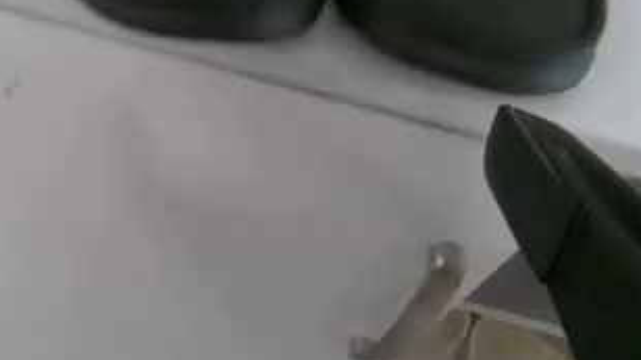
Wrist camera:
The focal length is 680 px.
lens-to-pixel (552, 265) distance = 119 millimetres.
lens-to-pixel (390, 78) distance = 217 millimetres.
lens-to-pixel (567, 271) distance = 116 millimetres.
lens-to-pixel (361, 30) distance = 220 millimetres.
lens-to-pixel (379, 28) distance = 217 millimetres.
